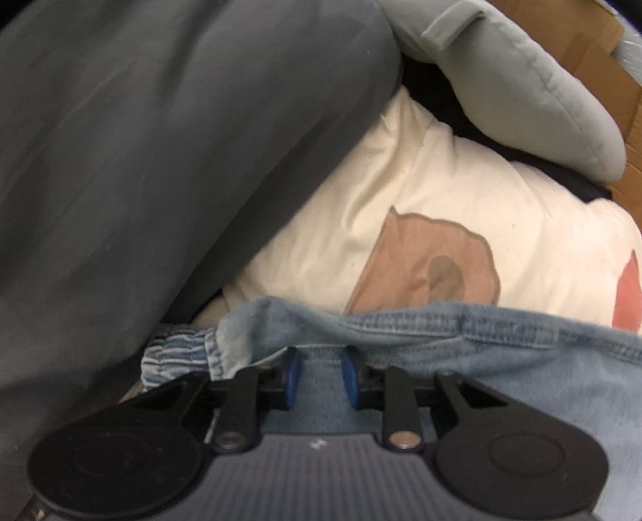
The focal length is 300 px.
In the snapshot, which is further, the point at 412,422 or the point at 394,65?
the point at 394,65

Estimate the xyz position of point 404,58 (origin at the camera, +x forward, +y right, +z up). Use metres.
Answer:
(0.184, 0.070, 0.188)

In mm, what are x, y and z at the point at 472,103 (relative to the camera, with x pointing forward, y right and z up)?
(171, 115, 139)

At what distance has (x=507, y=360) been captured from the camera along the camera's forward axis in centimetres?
12.3

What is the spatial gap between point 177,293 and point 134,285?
2.5cm

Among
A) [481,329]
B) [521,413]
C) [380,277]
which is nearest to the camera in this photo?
[521,413]

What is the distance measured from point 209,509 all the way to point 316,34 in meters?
0.190

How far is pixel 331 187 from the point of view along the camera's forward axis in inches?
6.78

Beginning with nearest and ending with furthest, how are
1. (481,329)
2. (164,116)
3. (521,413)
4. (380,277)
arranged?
1. (521,413)
2. (164,116)
3. (481,329)
4. (380,277)

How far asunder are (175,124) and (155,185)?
0.090ft

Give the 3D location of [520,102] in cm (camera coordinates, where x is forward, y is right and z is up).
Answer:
(14.2, 14.0, 12.9)

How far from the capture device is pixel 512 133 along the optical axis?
17.0 centimetres

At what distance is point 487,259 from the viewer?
0.478 ft

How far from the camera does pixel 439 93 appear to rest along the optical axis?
0.199 metres

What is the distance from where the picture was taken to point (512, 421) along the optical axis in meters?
0.062

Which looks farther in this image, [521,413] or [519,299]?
[519,299]

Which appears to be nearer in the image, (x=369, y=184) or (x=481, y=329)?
(x=481, y=329)

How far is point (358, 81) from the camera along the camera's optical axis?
14.4 centimetres

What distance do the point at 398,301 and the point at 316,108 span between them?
109 millimetres

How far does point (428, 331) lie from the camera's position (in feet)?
0.433

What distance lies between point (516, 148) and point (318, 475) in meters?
0.267

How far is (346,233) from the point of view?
166 mm

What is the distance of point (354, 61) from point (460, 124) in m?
0.126
